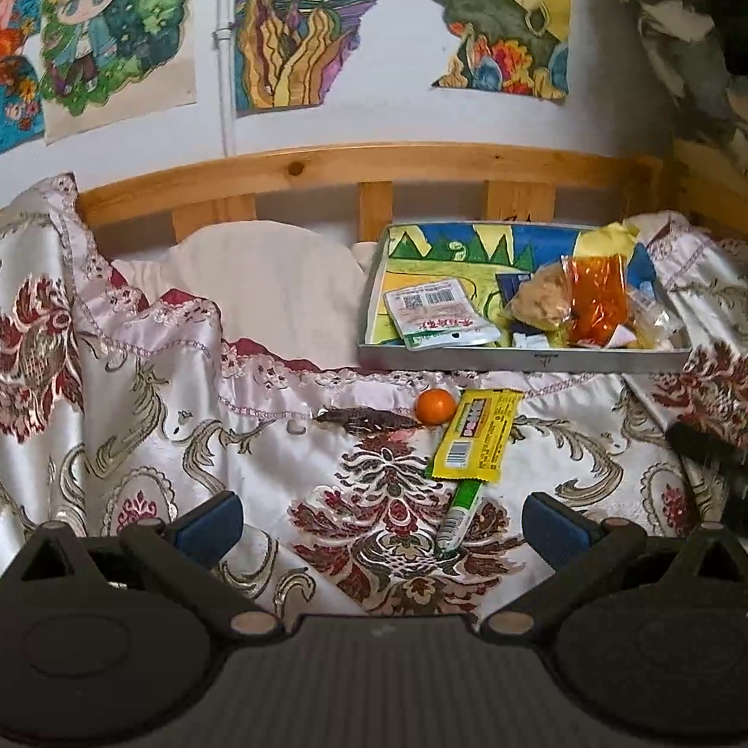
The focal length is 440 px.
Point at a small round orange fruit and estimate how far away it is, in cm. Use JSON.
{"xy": [435, 406], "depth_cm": 37.3}
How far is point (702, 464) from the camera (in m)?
0.262
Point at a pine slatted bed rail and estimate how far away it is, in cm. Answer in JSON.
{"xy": [321, 165], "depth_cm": 52.4}
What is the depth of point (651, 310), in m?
0.401
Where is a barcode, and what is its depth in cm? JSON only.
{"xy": [458, 453], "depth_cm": 32.9}
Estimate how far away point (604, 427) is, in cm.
36.0
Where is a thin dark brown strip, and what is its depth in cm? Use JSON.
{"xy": [368, 418], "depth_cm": 37.2}
